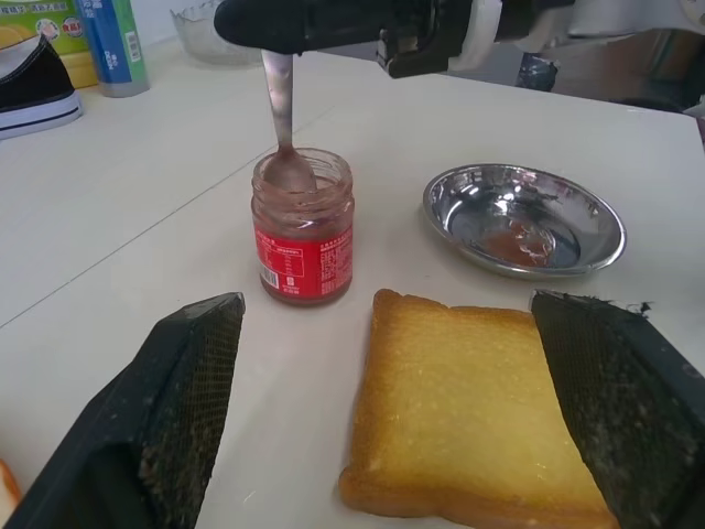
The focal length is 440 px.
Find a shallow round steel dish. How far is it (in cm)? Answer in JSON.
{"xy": [522, 223], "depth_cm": 32.7}
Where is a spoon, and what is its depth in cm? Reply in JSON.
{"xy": [288, 171], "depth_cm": 22.9}
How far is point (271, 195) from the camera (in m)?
0.213
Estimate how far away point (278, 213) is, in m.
0.216
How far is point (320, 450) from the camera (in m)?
0.194
